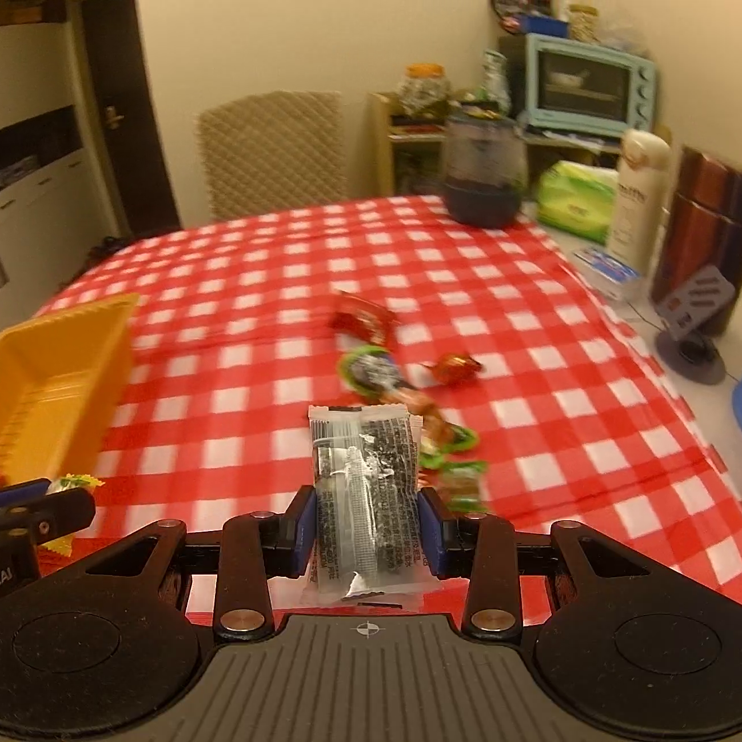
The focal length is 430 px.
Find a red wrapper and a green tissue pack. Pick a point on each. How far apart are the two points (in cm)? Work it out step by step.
Red wrapper: pixel (356, 317), depth ≈ 36.5 cm
Green tissue pack: pixel (575, 196), depth ≈ 52.9 cm
Offset across the image ≈ 39.0 cm
Depth offset = 52.9 - 36.5 = 16.4 cm
Total distance = √(offset across the image² + depth offset²) = √(39.0² + 16.4²) = 42.3 cm
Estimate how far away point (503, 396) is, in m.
0.323
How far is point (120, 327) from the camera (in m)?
0.327
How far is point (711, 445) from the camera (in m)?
0.260
